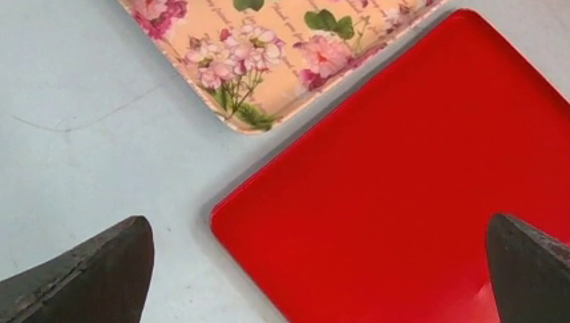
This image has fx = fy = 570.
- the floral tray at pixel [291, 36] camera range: 400mm.
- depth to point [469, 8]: 423mm.
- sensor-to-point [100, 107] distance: 379mm.
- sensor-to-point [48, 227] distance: 353mm.
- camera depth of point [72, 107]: 377mm.
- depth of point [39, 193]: 359mm.
